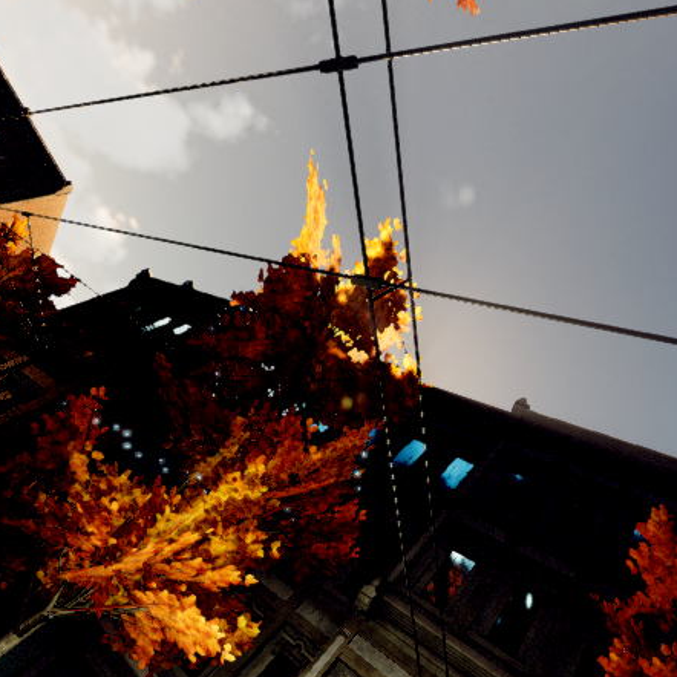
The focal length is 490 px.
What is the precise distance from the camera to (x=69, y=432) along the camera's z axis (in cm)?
928

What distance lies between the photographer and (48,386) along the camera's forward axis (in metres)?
21.8

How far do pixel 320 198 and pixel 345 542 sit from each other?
655 centimetres

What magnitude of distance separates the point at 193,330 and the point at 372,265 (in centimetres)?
1708

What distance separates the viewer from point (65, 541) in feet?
22.8

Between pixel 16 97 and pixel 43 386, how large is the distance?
21110mm

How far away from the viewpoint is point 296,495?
908 cm

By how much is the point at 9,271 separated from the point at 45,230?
48.6 feet

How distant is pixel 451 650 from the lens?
30.0 feet

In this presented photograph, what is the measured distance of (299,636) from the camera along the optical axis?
35.3 ft

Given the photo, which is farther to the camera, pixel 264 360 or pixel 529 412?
pixel 529 412

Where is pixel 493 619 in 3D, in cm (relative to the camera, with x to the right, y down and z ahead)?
(318, 561, 982)

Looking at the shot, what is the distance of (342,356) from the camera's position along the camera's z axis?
918 centimetres

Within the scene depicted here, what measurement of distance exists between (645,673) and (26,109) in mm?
39008

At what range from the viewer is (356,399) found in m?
9.33

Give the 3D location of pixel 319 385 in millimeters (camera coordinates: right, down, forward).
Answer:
(-300, 877, 9709)

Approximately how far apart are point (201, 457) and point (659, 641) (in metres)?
8.84

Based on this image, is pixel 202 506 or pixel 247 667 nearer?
pixel 202 506

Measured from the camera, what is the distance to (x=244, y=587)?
12097mm

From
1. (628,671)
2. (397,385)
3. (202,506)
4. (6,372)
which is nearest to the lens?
(628,671)

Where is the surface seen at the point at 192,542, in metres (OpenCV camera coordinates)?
(-1.97, 2.83, 7.32)

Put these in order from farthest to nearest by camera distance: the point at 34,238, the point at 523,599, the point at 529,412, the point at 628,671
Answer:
1. the point at 34,238
2. the point at 529,412
3. the point at 523,599
4. the point at 628,671

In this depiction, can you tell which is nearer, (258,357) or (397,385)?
(397,385)
